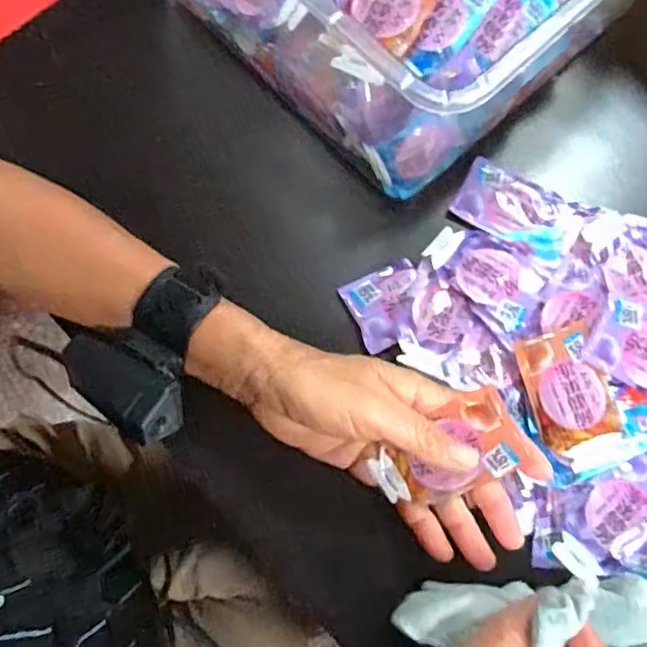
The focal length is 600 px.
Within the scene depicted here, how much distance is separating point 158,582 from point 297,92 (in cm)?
38.4

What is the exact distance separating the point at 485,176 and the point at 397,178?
0.233ft

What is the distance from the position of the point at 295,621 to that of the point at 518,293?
33.0cm

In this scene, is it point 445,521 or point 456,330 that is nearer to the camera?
point 445,521

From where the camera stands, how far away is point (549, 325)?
1.161ft

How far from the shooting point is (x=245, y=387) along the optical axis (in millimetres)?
318

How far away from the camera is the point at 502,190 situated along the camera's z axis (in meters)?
0.393

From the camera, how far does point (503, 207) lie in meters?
0.390

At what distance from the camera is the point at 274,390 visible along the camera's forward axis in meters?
0.307

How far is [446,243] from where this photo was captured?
1.254 ft

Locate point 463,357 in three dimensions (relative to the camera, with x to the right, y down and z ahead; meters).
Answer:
(0.083, 0.020, 0.354)

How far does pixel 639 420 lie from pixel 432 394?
133 mm

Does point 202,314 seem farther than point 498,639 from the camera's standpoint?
Yes

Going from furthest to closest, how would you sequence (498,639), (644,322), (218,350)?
(644,322) → (218,350) → (498,639)

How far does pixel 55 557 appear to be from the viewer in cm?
38.2

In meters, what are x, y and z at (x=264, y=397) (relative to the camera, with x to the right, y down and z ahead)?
(-0.031, 0.039, 0.313)

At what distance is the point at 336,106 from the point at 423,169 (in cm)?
6.5

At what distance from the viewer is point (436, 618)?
0.950 ft

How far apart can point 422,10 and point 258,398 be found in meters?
0.231

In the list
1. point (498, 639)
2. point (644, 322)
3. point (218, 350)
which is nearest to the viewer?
point (498, 639)

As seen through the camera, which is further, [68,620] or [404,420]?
[68,620]

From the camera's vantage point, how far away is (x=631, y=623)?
31.4cm

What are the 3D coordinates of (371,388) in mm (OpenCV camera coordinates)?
(24, 33, 298)
